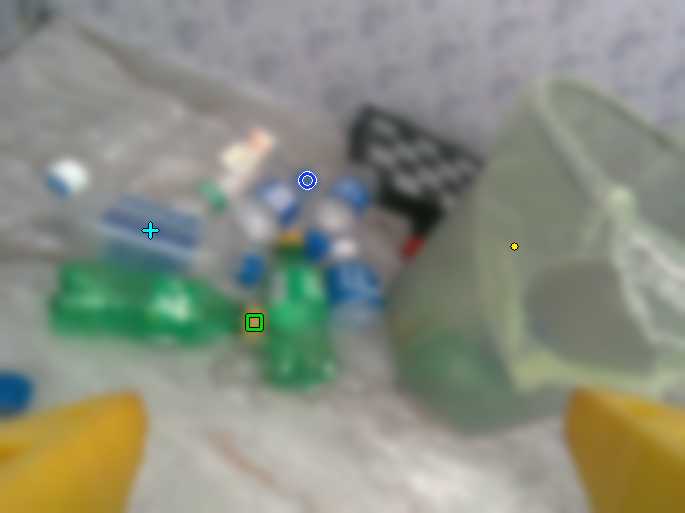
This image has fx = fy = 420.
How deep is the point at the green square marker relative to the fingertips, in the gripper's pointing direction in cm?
23.7
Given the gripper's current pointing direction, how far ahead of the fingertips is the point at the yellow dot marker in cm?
18.0
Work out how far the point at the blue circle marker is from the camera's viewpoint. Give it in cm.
51.5
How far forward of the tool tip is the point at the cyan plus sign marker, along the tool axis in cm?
26.2
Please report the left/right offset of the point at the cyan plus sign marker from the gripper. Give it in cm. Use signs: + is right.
-17.3
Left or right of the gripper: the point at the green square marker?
left
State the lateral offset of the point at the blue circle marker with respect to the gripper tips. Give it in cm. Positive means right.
-5.5
